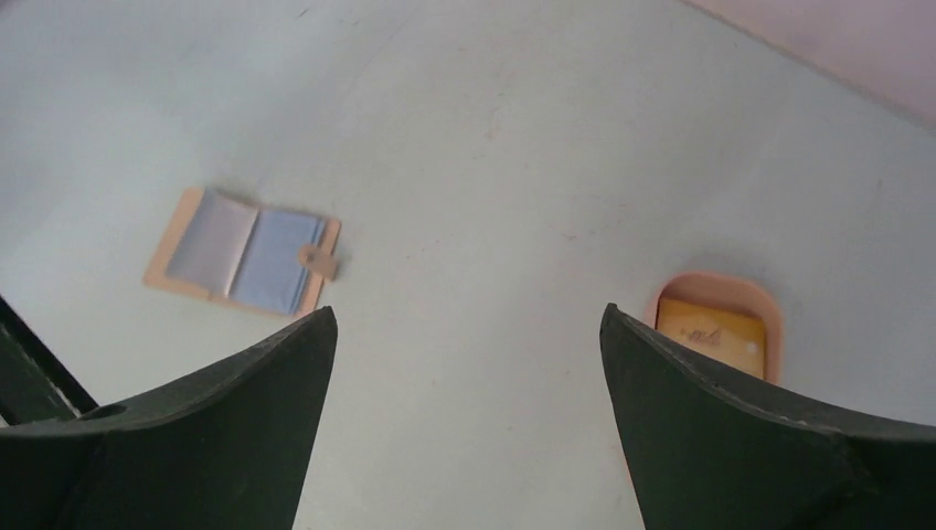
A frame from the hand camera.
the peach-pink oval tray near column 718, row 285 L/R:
right
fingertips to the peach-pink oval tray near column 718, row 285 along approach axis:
15.0 cm
